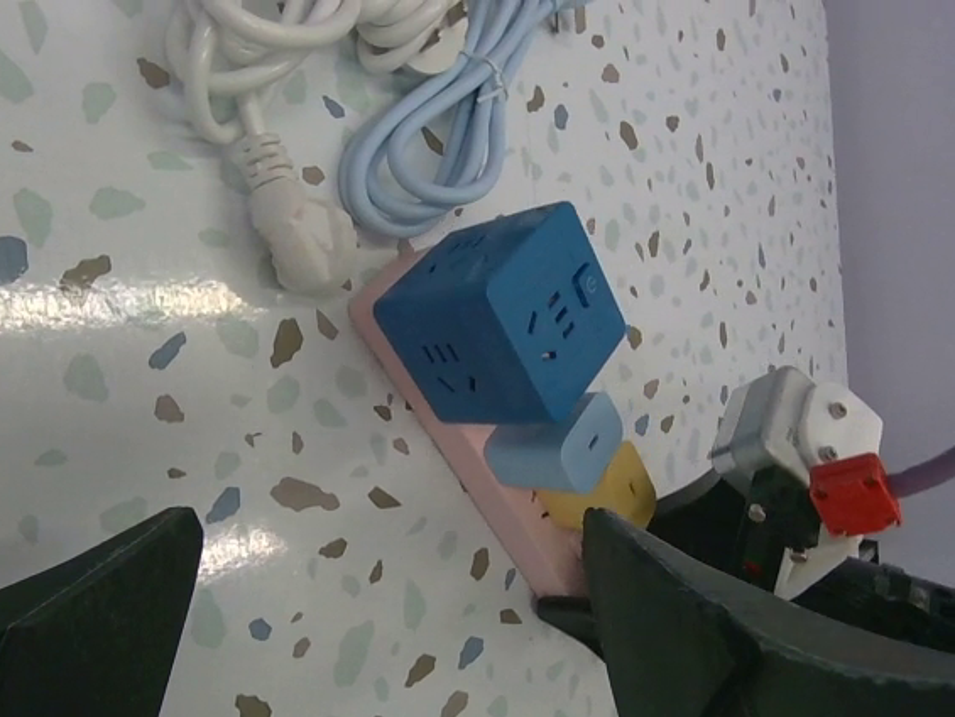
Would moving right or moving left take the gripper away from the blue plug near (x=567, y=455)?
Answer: left
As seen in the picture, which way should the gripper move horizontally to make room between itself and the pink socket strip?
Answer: left
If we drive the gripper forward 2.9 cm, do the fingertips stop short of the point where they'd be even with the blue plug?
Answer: yes
